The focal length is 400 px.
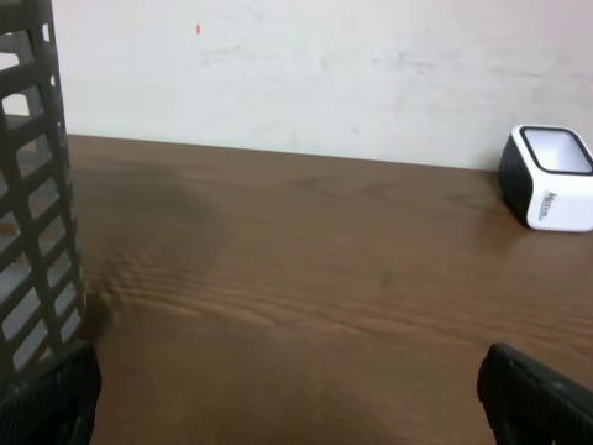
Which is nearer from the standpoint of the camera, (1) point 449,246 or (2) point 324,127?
(1) point 449,246

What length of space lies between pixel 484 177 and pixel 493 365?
0.55 metres

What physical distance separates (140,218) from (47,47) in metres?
0.26

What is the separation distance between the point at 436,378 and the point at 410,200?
26.1cm

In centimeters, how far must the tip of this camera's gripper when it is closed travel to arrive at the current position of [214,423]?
17.9

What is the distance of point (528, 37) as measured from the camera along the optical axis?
501 mm

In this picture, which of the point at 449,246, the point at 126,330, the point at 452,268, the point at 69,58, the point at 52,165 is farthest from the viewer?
the point at 69,58

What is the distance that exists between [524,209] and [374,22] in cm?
28.4

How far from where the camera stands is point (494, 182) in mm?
564

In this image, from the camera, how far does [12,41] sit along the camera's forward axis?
0.523 feet

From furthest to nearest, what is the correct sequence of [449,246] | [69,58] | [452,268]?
[69,58]
[449,246]
[452,268]

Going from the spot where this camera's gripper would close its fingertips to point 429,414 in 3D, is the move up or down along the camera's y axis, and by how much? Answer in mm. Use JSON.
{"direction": "down", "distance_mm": 91}

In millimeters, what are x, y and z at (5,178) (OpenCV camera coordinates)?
(-118, -18, 158)

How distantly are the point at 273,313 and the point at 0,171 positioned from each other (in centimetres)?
21.7

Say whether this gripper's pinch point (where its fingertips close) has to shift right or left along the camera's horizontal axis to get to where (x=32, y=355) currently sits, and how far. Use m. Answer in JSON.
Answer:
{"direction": "left", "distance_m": 0.131}

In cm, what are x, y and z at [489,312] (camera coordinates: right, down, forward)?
(16.6, 7.7, 34.7)

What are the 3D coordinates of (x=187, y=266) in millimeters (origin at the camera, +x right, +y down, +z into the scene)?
(-100, 40, 364)

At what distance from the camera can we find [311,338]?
30.6 cm

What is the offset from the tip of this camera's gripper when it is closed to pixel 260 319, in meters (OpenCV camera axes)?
(-0.026, 0.043, 0.222)

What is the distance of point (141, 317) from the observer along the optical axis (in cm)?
30.9

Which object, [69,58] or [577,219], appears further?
[69,58]

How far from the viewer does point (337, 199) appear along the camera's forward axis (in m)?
0.49

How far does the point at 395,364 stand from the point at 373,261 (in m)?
0.12

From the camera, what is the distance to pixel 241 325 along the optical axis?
0.31m

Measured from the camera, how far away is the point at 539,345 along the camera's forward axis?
1.048 ft

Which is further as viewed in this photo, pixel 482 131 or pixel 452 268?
pixel 482 131

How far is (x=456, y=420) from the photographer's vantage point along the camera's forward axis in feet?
0.85
